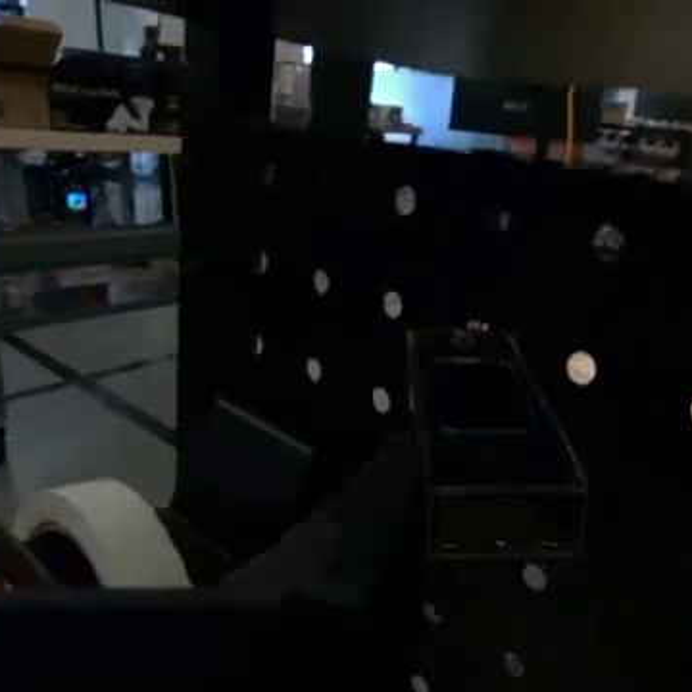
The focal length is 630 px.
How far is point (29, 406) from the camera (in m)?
2.26
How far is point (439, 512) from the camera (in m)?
0.09
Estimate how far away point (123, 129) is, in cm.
200.6
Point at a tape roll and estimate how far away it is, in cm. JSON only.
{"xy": [95, 510], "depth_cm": 18.2}
